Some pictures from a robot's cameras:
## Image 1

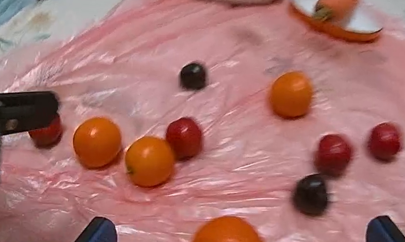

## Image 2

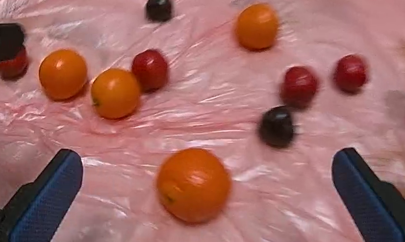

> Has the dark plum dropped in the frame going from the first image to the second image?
no
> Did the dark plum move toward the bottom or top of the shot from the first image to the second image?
top
